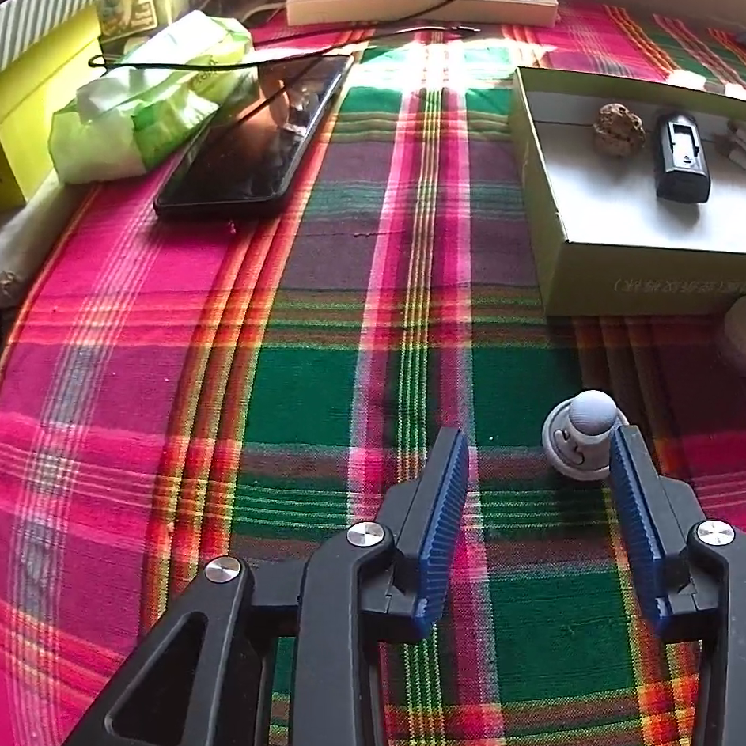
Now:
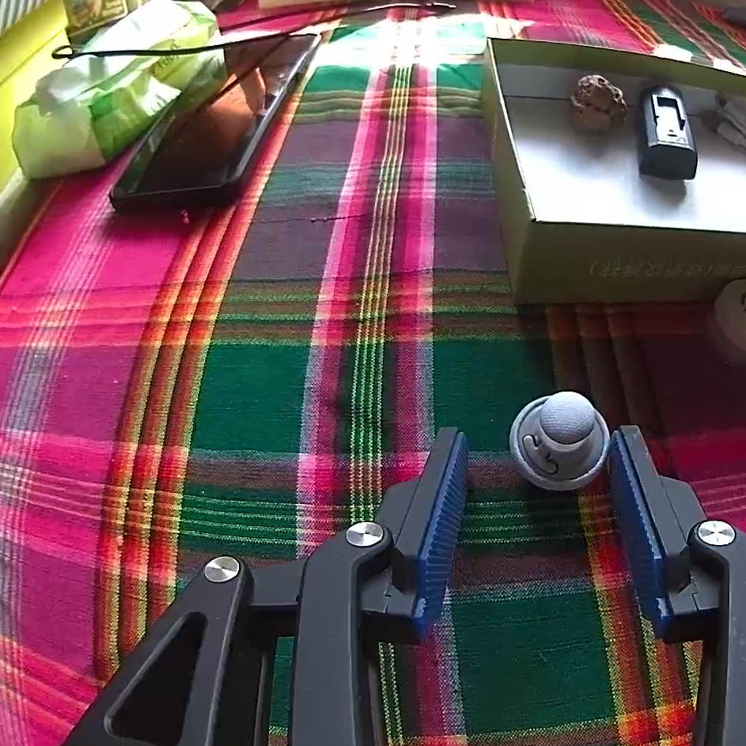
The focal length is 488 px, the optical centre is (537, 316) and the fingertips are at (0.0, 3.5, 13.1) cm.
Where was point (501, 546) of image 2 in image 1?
[534, 530]
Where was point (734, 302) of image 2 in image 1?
[742, 316]
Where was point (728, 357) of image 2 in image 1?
[736, 365]
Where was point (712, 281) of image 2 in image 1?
[723, 297]
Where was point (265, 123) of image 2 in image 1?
[305, 141]
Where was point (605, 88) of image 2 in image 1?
[625, 116]
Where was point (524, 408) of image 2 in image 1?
[556, 407]
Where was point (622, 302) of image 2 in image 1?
[642, 315]
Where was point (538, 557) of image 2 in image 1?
[567, 540]
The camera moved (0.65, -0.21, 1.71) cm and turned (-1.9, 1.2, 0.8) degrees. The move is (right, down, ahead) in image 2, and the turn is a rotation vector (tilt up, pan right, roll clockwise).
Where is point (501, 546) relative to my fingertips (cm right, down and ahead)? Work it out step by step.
Match in image 1: (534, 530)
Lens distortion: too large to triangulate
Depth ≈ 11.5 cm
Right of the camera ≈ -0.9 cm
Down from the camera ≈ 5.9 cm
From the fingertips = (right, down, depth) − fingertips = (-0.9, 5.9, 11.5) − (0.0, 3.5, 13.1) = (-0.9, 2.4, -1.6) cm
Between the fingers? no
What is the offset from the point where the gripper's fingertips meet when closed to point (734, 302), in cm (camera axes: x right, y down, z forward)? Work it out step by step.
Match in image 1: (742, 316)
Lens distortion: small
With the camera's turn undone = (742, 316) rotated by (1.9, -1.2, -0.8) degrees = (730, 297)
Parallax in y = 297 − 302 = -5 px, too small to triangulate
Depth ≈ 15.3 cm
Right of the camera ≈ 6.6 cm
Down from the camera ≈ -0.4 cm
From the fingertips = (right, down, depth) − fingertips = (6.6, -0.4, 15.3) − (0.0, 3.5, 13.1) = (6.6, -3.9, 2.2) cm
Between the fingers? no
